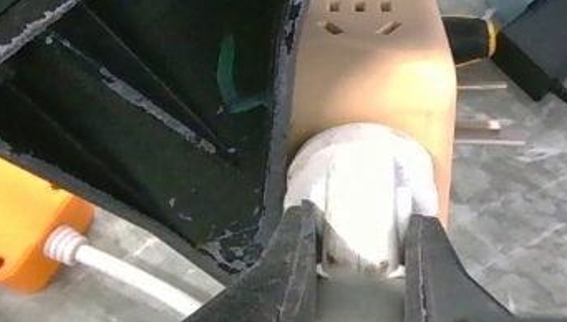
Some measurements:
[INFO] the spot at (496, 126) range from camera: 33.0 cm
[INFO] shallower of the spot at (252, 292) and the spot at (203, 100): The spot at (252, 292)
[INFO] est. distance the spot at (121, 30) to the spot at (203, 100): 2.0 cm
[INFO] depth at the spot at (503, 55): 33.5 cm
